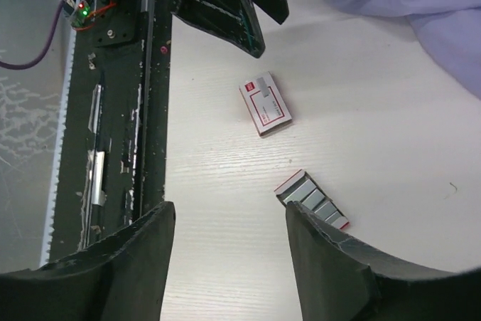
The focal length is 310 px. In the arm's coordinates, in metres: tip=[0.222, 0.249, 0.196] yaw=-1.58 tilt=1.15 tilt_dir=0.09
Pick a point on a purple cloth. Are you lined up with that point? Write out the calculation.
Purple cloth: pixel (476, 33)
Where the gripper would land if it went straight down: (269, 230)
Error right in the image: about 0.207 m
Error up in the image: about 0.180 m
Image right, in the arm's axes = (cos(yaw), sin(yaw)) = (cos(-1.58), sin(-1.58)) = (-0.009, -1.000)
Image up, in the arm's axes = (-sin(yaw), cos(yaw)) = (1.000, -0.009)
Move = error right * image right + error up * image up = 0.207 * (-0.009, -1.000) + 0.180 * (1.000, -0.009) = (0.178, -0.209) m
Target = tip + move = (0.222, 0.249) + (0.178, -0.209) = (0.400, 0.040) m
Distance to move = sqrt(0.178^2 + (-0.209)^2) = 0.275 m
Lined up (within 0.02 m)? 0.275 >= 0.02, so no
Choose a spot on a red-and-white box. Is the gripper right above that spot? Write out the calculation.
Red-and-white box: pixel (271, 115)
Where the gripper would land if it went straight down: (269, 230)
Error right in the image: about 0.007 m
Error up in the image: about 0.126 m
Image right, in the arm's axes = (cos(yaw), sin(yaw)) = (cos(-1.58), sin(-1.58)) = (-0.009, -1.000)
Image up, in the arm's axes = (-sin(yaw), cos(yaw)) = (1.000, -0.009)
Move = error right * image right + error up * image up = 0.007 * (-0.009, -1.000) + 0.126 * (1.000, -0.009) = (0.126, -0.008) m
Target = tip + move = (0.222, 0.249) + (0.126, -0.008) = (0.348, 0.241) m
Distance to move = sqrt(0.126^2 + (-0.008)^2) = 0.126 m
Lined up (within 0.02 m)? 0.126 >= 0.02, so no
